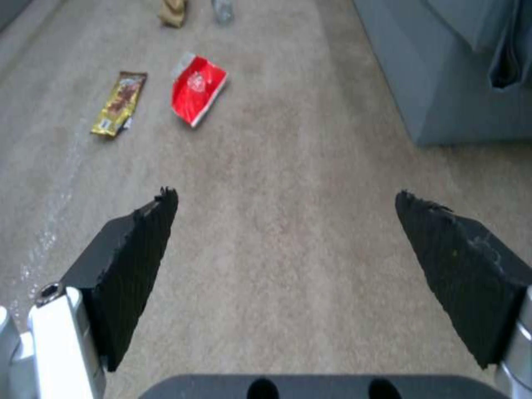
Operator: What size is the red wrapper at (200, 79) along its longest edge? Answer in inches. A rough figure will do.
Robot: Probably 5in.
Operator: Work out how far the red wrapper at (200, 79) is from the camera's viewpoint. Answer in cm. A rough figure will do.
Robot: The depth is 63cm.
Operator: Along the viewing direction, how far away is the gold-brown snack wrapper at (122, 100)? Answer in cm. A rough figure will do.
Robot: Roughly 66cm from the viewpoint.
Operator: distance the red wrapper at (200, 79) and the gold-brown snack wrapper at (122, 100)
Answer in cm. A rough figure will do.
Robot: Around 20cm.
